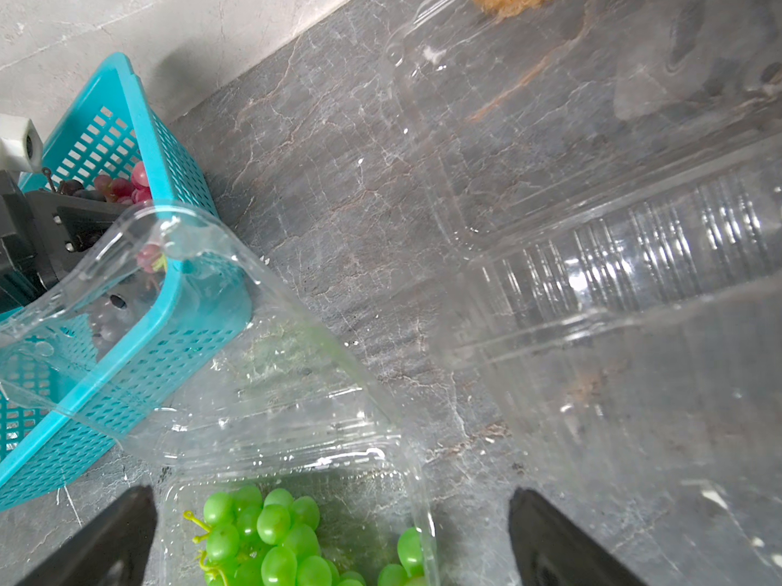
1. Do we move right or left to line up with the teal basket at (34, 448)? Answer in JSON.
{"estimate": "left"}
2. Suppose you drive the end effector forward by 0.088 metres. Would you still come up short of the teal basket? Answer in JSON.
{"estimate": true}
